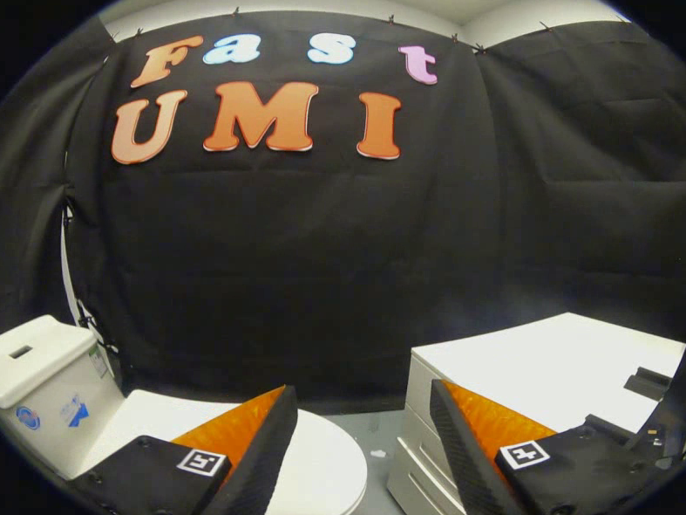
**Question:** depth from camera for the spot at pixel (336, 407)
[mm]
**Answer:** 1170 millimeters.

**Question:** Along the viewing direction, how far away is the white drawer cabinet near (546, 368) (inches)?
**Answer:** 13.2 inches.

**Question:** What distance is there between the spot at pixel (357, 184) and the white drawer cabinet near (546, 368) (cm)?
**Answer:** 89.6 centimeters.

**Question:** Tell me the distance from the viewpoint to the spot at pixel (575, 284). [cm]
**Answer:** 87.0 centimeters.

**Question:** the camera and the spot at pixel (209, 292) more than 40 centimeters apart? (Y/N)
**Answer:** Y.

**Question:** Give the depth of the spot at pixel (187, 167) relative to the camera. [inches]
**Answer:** 35.1 inches.

